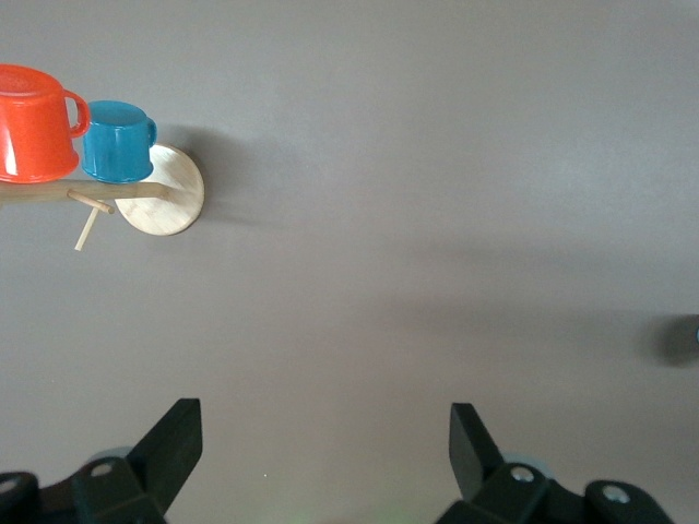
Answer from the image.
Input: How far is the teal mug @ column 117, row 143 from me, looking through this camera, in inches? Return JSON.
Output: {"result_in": 17.8}
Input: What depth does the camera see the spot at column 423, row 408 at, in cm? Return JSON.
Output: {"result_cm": 66.6}
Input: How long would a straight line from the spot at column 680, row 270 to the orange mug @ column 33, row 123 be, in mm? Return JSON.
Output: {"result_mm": 791}
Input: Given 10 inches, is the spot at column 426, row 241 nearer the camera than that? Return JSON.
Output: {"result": false}
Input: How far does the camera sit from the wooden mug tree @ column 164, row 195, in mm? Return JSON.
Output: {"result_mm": 606}
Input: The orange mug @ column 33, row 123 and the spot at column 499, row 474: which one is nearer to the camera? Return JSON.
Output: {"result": "spot at column 499, row 474"}
